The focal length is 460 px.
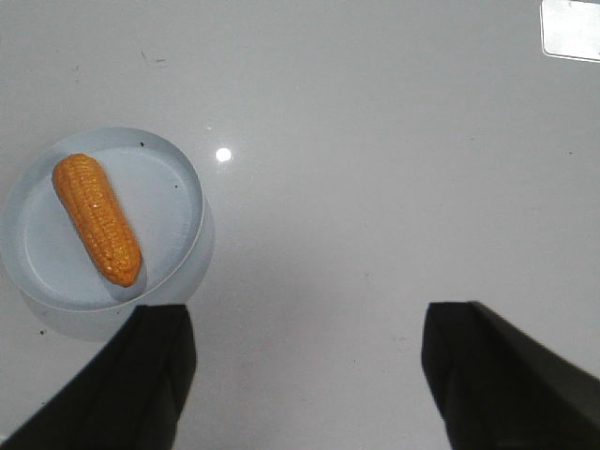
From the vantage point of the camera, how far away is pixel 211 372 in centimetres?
38.8

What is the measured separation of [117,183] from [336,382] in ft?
0.913

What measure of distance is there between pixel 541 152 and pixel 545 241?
3.80 inches

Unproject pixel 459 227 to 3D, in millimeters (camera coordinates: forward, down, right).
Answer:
(438, 12, 154)

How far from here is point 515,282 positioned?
0.417 m

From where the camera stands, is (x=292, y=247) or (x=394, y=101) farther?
(x=394, y=101)

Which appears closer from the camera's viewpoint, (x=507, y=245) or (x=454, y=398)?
(x=454, y=398)

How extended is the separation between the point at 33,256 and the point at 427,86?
42.7 centimetres

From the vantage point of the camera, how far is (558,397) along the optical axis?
7.4 cm

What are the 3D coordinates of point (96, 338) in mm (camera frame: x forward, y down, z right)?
(400, 107, -173)

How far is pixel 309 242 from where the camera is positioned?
1.418 feet

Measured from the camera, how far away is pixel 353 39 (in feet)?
1.730

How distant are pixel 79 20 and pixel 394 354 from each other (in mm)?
503

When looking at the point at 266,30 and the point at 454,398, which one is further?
the point at 266,30

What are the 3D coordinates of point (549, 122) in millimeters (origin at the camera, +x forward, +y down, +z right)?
(483, -95, 262)

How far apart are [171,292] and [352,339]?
6.52 inches

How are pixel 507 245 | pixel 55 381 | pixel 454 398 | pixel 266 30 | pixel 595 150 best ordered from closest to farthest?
1. pixel 454 398
2. pixel 55 381
3. pixel 507 245
4. pixel 595 150
5. pixel 266 30

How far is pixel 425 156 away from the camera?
46.8 centimetres

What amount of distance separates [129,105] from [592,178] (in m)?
0.476

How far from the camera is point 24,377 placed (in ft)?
1.273

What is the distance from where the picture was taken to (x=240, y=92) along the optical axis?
500 mm

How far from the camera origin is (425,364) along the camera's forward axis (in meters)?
0.109

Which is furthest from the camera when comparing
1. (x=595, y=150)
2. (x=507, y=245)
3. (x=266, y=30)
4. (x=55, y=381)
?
(x=266, y=30)
